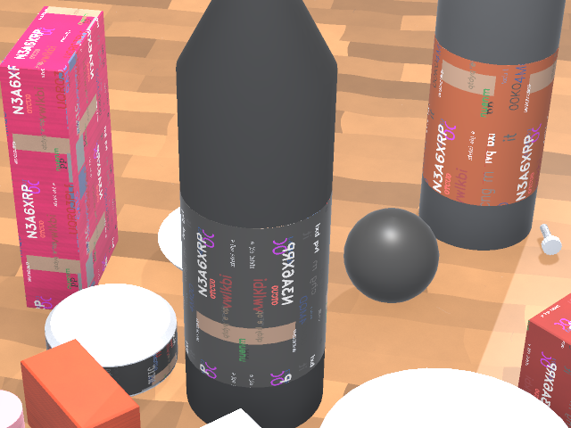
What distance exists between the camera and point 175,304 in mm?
893

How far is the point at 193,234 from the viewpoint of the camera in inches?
28.39

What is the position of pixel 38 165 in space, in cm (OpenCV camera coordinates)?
(-15.9, -3.1, 82.0)

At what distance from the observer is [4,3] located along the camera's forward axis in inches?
51.75

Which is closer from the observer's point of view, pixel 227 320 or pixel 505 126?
pixel 227 320

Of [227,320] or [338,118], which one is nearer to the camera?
[227,320]

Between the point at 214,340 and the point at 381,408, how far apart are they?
119 millimetres

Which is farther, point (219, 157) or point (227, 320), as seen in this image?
point (227, 320)

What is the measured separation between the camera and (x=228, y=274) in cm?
71.8

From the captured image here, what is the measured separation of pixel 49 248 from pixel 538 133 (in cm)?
35.6

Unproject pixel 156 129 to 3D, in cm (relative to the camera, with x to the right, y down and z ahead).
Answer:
(-11.2, -7.3, 110.0)

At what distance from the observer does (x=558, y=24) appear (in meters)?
0.875

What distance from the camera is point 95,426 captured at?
0.714 m

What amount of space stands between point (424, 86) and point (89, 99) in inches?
16.67

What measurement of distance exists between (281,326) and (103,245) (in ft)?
0.731

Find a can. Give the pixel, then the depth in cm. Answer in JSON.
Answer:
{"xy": [119, 333], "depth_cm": 81.0}

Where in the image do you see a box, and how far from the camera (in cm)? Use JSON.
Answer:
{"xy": [61, 152], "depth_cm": 81.2}

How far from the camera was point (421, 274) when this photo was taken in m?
0.865

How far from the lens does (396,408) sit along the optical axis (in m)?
0.794
